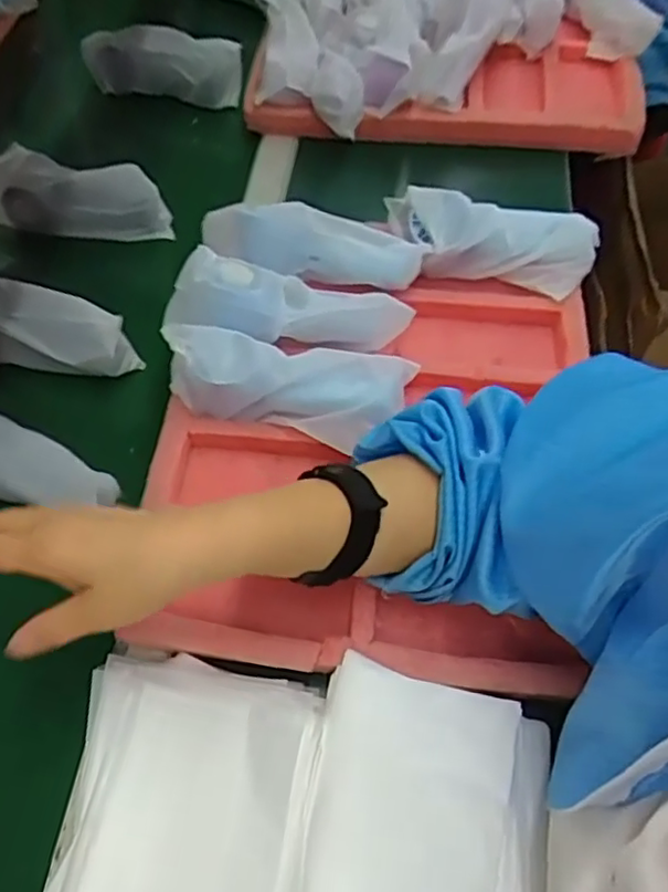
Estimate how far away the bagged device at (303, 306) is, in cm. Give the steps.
Opposite edges: (175, 281), (393, 340)
Actual size ≈ 18.2 cm
Apparent size = √((393 − 175)² + (340 − 281)²) = 226 px
Focal length ≈ 680 px
Depth = focal length × actual size ÷ apparent size = 680 × 18.2 ÷ 226 = 54.8 cm
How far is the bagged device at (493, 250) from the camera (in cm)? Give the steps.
Opposite edges: (387, 222), (595, 260)
Actual size ≈ 18.6 cm
Apparent size = √((595 − 387)² + (260 − 222)²) = 211 px
Depth = focal length × actual size ÷ apparent size = 680 × 18.6 ÷ 211 = 59.9 cm
